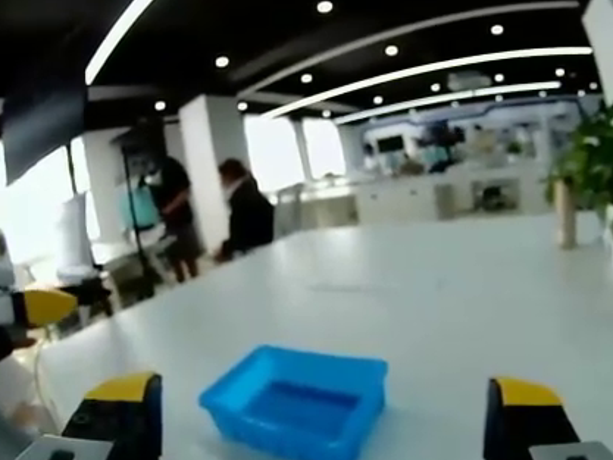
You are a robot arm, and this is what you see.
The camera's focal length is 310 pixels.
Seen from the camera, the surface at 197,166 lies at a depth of 3983 mm.
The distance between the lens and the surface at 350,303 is 571 mm.
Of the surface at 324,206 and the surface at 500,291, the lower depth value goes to the surface at 500,291.
